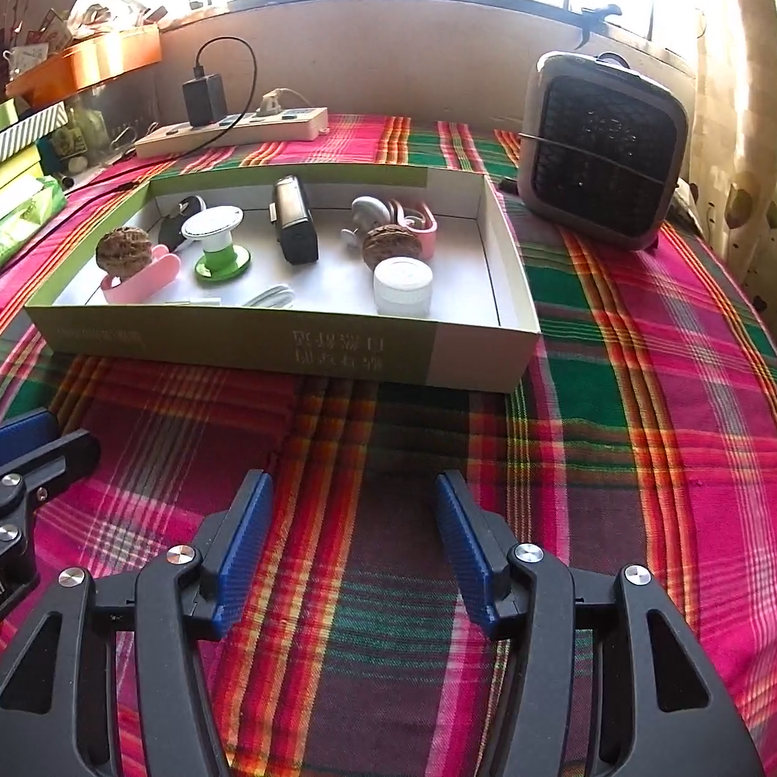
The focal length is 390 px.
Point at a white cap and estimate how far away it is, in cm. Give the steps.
Pixel: (403, 283)
Edge pixels: (373, 285), (432, 288)
Size in pixels = sqrt((432 - 373)^2 + (288 - 285)^2) = 59 px
True size: about 2.6 cm
Distance from the camera = focal length * true size / size in pixels = 390 * 2.6 / 59 = 17.2 cm
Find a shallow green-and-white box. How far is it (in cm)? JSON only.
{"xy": [289, 346], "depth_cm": 14.3}
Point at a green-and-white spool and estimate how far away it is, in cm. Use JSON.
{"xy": [217, 240], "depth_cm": 18.2}
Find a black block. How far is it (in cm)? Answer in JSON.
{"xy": [295, 227], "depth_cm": 18.6}
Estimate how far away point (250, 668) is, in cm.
9.0
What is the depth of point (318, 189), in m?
0.231
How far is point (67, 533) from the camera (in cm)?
11.3
